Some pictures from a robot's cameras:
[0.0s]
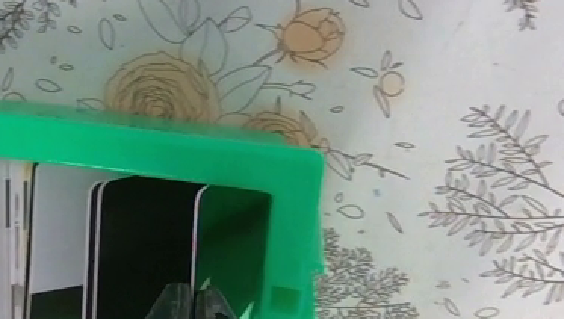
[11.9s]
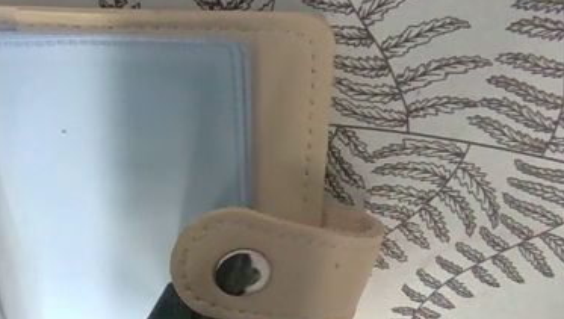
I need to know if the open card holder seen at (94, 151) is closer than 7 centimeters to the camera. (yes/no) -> No
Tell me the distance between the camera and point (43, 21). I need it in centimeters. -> The estimated depth of point (43, 21) from the camera is 12.0 centimeters.
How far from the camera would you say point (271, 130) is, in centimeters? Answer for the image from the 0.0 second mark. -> Point (271, 130) lies at roughly 22.1 centimeters from the camera.
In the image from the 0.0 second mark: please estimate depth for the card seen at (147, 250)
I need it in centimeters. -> Along the camera's viewing axis, the card seen at (147, 250) is 16.4 centimeters out.
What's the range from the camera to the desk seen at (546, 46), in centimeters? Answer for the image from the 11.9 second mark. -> The desk seen at (546, 46) has a depth from the camera of 11.8 centimeters.
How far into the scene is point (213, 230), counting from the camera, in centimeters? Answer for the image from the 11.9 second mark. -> The distance from the camera to point (213, 230) comes out to 11.1 centimeters.
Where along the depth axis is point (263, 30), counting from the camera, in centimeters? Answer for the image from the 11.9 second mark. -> The range from the camera to point (263, 30) is 11.6 centimeters.
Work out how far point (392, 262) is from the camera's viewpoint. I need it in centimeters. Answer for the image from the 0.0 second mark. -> From the lens, point (392, 262) is about 23.0 centimeters away.
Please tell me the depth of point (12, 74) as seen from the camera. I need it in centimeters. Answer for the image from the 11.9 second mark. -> Point (12, 74) sits 12.2 centimeters from the camera.
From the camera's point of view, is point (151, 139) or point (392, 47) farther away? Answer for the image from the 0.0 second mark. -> Comparing point (392, 47) with point (151, 139), the object at greater depth is point (392, 47).
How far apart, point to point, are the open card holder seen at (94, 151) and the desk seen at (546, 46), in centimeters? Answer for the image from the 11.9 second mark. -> The actual distance between the open card holder seen at (94, 151) and the desk seen at (546, 46) is close to 8.4 centimeters.
